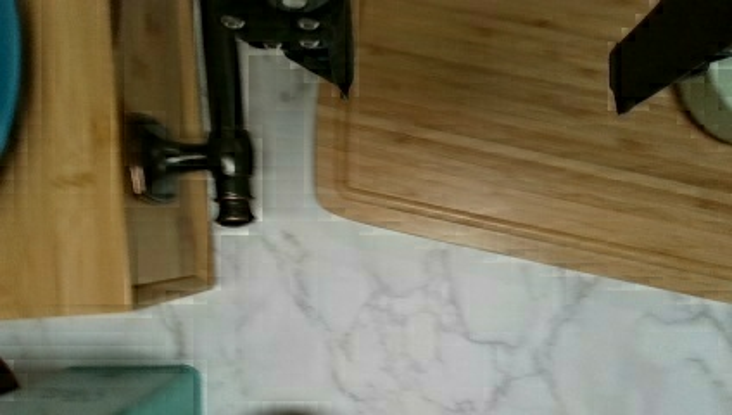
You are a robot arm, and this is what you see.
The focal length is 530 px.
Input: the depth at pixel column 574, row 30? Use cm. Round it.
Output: Roughly 38 cm.
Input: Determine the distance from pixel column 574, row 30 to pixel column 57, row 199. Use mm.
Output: That's roughly 347 mm.
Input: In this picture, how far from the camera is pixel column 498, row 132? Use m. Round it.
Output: I'd estimate 0.38 m.
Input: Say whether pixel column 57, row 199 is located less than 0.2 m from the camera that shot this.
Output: No
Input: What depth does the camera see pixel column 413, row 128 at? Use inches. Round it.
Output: That's 15 in.
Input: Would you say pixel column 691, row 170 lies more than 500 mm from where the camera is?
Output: No
